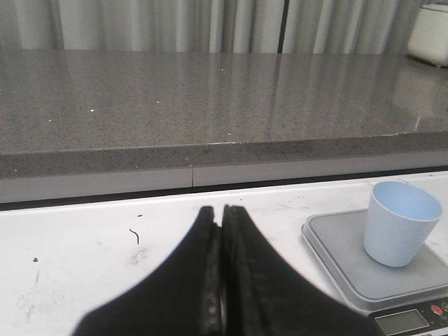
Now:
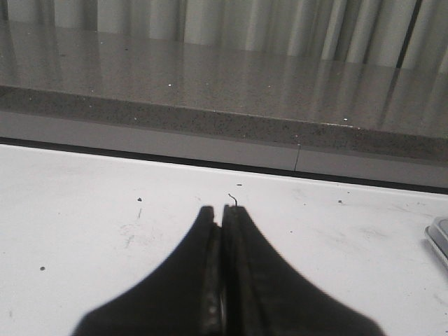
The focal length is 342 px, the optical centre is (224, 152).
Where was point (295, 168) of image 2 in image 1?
[192, 184]
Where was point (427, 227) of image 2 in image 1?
[302, 226]
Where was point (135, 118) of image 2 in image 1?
[15, 170]
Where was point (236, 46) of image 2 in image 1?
[123, 46]
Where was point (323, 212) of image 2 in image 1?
hidden
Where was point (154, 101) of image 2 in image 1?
[33, 148]
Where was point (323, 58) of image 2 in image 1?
[211, 51]
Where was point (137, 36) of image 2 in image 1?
[8, 48]
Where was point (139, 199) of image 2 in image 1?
[35, 260]
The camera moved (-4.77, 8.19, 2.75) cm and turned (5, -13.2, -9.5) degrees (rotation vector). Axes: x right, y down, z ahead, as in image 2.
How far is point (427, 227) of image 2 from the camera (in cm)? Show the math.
Match in image 1: (302, 226)
Lens distortion: small
With the camera's turn undone = (302, 226) rotated by (-5, 13.2, 9.5) degrees = (376, 286)
Parallax in y = 286 - 227 = 59 px
Pixels from centre = 286 - 152 = 134 px
Depth = (focal length * move down - pixels from centre * move ahead) / parallax = (342 * 8.19 - 134 * 2.75) / 59 = (2800.98 - 368.5) / 59 = 2432.48 / 59 = 41.2 cm
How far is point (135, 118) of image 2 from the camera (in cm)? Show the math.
Match in image 1: (15, 170)
Lens distortion: small
With the camera's turn undone = (15, 170) rotated by (-5, 13.2, 9.5) degrees = (108, 171)
Parallax in y = 171 - 118 = 53 px
Pixels from centre = 171 - 152 = 19 px
Depth = (focal length * move down - pixels from centre * move ahead) / parallax = (342 * 8.19 - 19 * 2.75) / 53 = (2800.98 - 52.25) / 53 = 2748.73 / 53 = 51.9 cm
